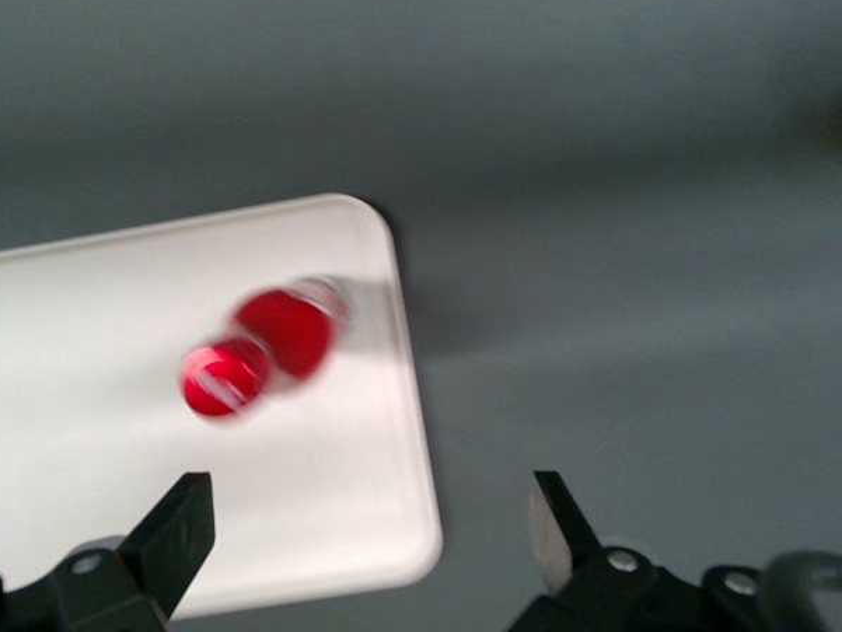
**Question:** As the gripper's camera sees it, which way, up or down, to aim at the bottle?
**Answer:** The gripper should go up.

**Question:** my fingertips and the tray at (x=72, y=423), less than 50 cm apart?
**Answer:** yes

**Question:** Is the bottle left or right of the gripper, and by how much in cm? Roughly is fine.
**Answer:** Roughly 5 cm to the left.

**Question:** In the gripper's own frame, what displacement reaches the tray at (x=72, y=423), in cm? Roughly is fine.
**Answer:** Move 22 cm to the left, 6 cm down and 21 cm forward.

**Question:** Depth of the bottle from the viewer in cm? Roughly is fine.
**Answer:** About 23 cm.

